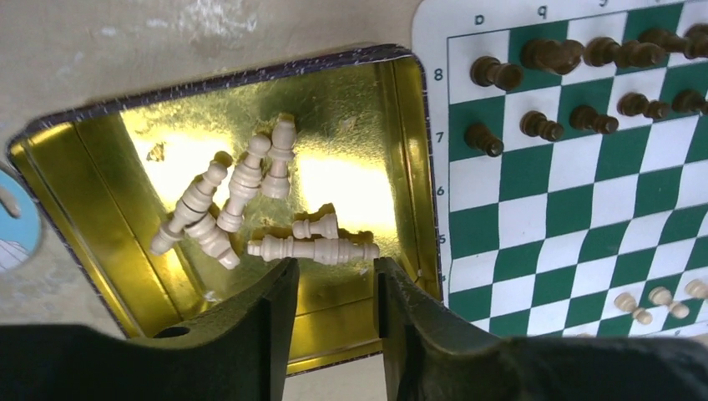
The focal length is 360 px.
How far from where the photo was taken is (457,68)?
0.670 ft

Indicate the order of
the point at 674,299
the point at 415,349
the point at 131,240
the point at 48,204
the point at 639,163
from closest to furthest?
the point at 415,349 → the point at 48,204 → the point at 131,240 → the point at 639,163 → the point at 674,299

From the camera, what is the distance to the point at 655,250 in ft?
0.983

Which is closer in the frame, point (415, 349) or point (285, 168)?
point (415, 349)

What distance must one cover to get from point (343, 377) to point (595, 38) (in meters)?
0.304

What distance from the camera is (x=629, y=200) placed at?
0.879 ft

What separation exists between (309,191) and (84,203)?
0.373 ft

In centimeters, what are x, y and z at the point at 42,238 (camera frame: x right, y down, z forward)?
(-18.5, 2.0, 20.7)

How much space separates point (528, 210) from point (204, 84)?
0.730 feet

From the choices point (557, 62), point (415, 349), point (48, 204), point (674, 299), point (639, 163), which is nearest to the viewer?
point (415, 349)

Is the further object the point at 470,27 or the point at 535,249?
the point at 535,249

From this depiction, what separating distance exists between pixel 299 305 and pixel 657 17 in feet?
0.949

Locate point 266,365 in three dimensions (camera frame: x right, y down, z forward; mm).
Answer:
(-24, 42, 93)

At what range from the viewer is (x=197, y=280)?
23.3cm

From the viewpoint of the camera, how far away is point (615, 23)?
0.684 ft

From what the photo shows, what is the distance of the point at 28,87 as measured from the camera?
174mm

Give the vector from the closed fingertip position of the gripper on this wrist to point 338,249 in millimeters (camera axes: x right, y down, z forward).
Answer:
(-5, 3, 72)

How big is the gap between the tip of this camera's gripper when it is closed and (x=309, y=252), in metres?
0.077

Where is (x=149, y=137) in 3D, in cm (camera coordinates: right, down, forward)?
(-11.1, -3.5, 18.9)

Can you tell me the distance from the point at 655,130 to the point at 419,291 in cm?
24.8

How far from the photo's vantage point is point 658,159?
0.258m

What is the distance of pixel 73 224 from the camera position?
16.1 centimetres

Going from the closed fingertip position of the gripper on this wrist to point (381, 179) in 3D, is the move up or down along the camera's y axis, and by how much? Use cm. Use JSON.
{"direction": "up", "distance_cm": 4.0}

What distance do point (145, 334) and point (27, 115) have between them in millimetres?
127

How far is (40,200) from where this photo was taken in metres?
0.146

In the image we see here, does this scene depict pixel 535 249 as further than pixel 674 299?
No

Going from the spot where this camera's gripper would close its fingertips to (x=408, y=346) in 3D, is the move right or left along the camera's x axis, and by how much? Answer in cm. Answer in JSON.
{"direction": "right", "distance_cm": 1.7}
